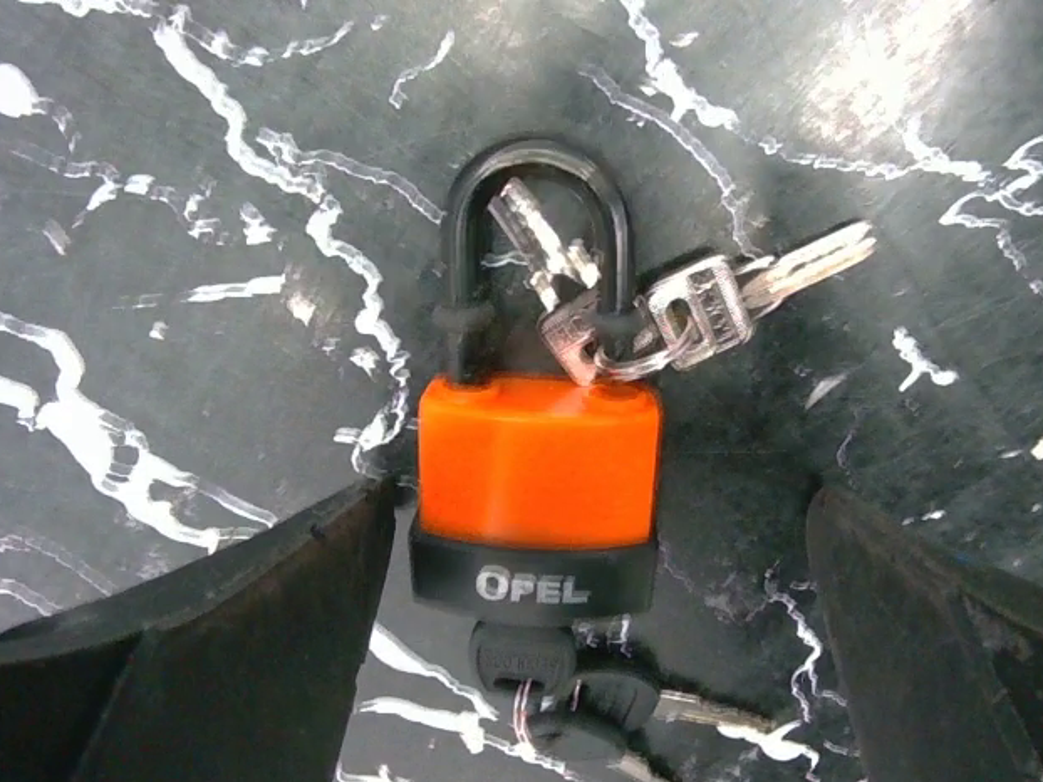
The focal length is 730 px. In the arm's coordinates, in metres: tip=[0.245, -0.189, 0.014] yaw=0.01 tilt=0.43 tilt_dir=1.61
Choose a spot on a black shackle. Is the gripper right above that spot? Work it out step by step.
Black shackle: pixel (535, 155)
Spot straight below the gripper: (597, 495)
Error right in the image ≈ -0.010 m
Error up in the image ≈ 0.067 m
Image right, in the arm's axes = (cos(yaw), sin(yaw)) = (cos(0.01), sin(0.01)) = (1.000, 0.010)
Image up, in the arm's axes = (-sin(yaw), cos(yaw)) = (-0.010, 1.000)
Move = error right * image right + error up * image up = -0.010 * (1.000, 0.010) + 0.067 * (-0.010, 1.000) = (-0.011, 0.067) m
Goal = tip + move = (0.245, -0.189) + (-0.011, 0.067) = (0.234, -0.122) m
Length of the move = sqrt((-0.011)^2 + 0.067^2) = 0.068 m
Lined up (within 0.02 m)? 0.068 >= 0.02, so no
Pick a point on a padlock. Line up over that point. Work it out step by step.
Padlock: pixel (535, 519)
Spot straight below the gripper: (597, 495)
Error right in the image ≈ -0.011 m
Error up in the image ≈ 0.008 m (measured parallel to the ground, though from here the point appears below the landing spot)
Image right, in the arm's axes = (cos(yaw), sin(yaw)) = (cos(0.01), sin(0.01)) = (1.000, 0.010)
Image up, in the arm's axes = (-sin(yaw), cos(yaw)) = (-0.010, 1.000)
Move = error right * image right + error up * image up = -0.011 * (1.000, 0.010) + 0.008 * (-0.010, 1.000) = (-0.011, 0.008) m
Goal = tip + move = (0.245, -0.189) + (-0.011, 0.008) = (0.234, -0.181) m
Length of the move = sqrt((-0.011)^2 + 0.008^2) = 0.014 m
Already lined up (within 0.02 m)? 0.014 < 0.02, so yes
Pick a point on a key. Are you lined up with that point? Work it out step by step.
Key: pixel (575, 737)
Spot straight below the gripper: (597, 495)
Error right in the image ≈ -0.006 m
Error up in the image ≈ -0.062 m
Image right, in the arm's axes = (cos(yaw), sin(yaw)) = (cos(0.01), sin(0.01)) = (1.000, 0.010)
Image up, in the arm's axes = (-sin(yaw), cos(yaw)) = (-0.010, 1.000)
Move = error right * image right + error up * image up = -0.006 * (1.000, 0.010) + (-0.062) * (-0.010, 1.000) = (-0.005, -0.062) m
Goal = tip + move = (0.245, -0.189) + (-0.005, -0.062) = (0.240, -0.251) m
Length of the move = sqrt((-0.005)^2 + (-0.062)^2) = 0.062 m
Lined up (within 0.02 m)? 0.062 >= 0.02, so no
